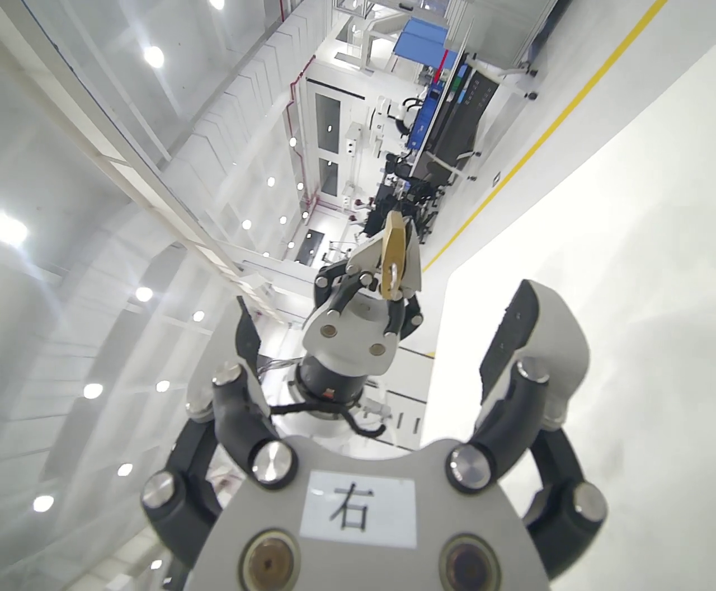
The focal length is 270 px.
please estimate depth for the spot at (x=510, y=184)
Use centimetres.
Its depth is about 217.6 centimetres.
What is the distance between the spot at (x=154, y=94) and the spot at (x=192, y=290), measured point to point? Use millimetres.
Around 3155 millimetres.
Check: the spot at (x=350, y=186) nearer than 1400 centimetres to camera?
yes
